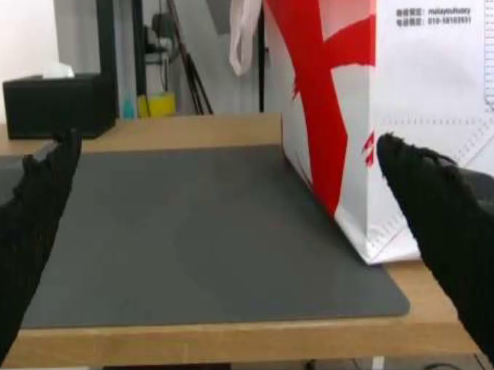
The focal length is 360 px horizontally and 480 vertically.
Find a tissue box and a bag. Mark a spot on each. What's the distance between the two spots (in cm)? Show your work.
Tissue box: at (44, 107), depth ≈ 71.7 cm
Bag: at (390, 35), depth ≈ 28.2 cm
Gap in the image plane ≈ 46.7 cm
Depth gap = 71.7 - 28.2 = 43.5 cm
Total distance = sqrt(gap in the image plane^2 + depth gap^2) = sqrt(46.7^2 + 43.5^2) = 63.8 cm
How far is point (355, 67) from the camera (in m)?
0.29
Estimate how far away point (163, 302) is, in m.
0.28
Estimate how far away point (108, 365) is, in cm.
26.2
